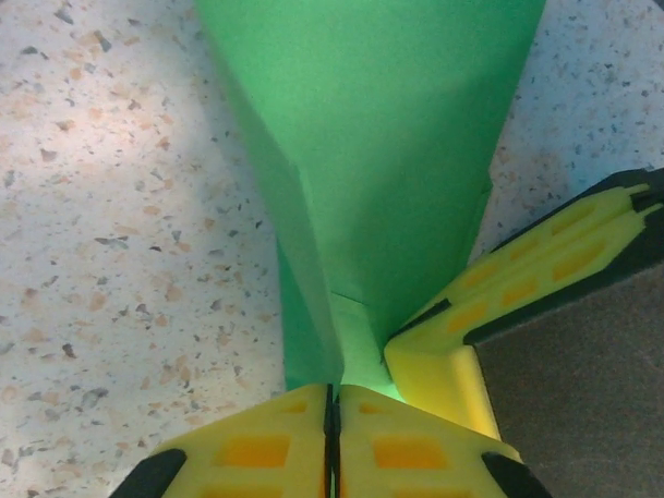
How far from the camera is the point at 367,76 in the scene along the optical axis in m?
0.105

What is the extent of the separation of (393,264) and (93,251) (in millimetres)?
71

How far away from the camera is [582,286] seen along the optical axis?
0.213 ft

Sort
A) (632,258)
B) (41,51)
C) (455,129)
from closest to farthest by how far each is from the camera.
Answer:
(632,258), (41,51), (455,129)

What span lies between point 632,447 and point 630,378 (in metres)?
0.012

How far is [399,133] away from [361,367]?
6.0 cm

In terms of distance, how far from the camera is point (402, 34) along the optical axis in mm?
106

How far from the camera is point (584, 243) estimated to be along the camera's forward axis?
7.8 centimetres

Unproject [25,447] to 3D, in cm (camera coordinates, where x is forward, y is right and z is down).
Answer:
(9.1, -6.7, 4.4)

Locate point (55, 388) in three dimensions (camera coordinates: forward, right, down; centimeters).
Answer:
(9.2, -6.1, 3.1)

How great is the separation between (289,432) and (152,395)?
0.045 metres

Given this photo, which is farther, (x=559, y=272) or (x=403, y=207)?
(x=403, y=207)

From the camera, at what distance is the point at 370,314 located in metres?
0.108

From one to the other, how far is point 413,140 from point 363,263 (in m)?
0.034

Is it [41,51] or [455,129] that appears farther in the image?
[455,129]

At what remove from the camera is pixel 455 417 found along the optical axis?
0.082 metres

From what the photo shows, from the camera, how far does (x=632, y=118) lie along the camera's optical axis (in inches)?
5.09

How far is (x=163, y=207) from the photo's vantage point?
0.315 feet

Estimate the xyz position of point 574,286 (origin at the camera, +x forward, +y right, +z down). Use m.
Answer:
(0.067, 0.038, 0.006)

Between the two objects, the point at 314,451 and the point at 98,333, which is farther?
the point at 98,333

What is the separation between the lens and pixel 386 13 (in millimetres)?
105

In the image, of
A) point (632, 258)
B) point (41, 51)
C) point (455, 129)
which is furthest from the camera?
point (455, 129)

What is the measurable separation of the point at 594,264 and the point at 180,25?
3.82 inches
